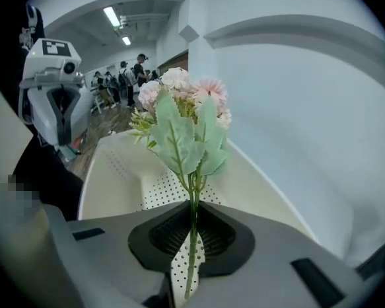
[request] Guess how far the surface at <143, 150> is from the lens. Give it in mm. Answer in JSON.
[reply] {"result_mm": 230}
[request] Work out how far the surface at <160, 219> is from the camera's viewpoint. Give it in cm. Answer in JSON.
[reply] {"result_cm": 6.8}
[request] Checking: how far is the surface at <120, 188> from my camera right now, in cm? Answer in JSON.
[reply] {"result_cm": 18.7}
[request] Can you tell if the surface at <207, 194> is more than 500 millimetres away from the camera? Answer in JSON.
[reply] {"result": false}
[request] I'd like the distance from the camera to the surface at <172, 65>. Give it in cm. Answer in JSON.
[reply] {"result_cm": 235.9}
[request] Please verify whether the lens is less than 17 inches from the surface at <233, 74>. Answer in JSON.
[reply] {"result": false}
